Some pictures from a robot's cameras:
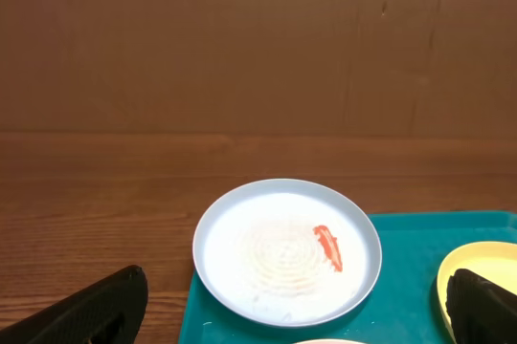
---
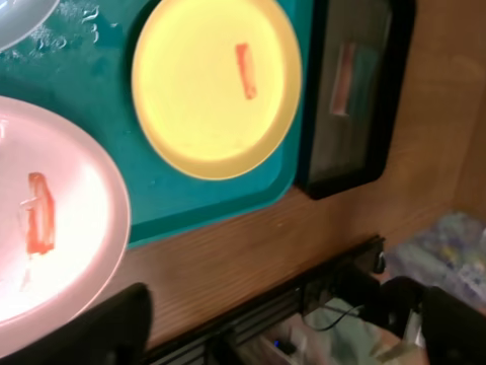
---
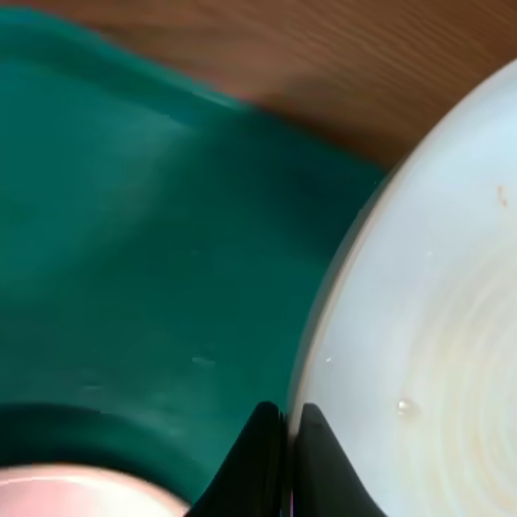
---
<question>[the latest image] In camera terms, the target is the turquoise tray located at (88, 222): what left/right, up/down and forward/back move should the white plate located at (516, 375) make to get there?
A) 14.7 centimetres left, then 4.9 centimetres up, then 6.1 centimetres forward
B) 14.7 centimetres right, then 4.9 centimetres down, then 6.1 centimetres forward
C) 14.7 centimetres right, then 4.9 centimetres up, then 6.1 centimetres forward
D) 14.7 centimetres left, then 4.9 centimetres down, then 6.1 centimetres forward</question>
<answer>A</answer>
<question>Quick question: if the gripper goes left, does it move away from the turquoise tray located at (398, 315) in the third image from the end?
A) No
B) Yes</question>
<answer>B</answer>
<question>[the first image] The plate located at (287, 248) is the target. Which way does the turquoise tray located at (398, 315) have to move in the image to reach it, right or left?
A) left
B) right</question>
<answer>A</answer>
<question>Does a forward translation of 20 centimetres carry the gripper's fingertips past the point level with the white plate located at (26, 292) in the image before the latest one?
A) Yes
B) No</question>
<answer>A</answer>
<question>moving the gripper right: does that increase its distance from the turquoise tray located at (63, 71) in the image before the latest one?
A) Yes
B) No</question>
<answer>A</answer>
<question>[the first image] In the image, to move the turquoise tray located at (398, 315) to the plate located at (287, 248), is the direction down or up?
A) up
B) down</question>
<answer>A</answer>
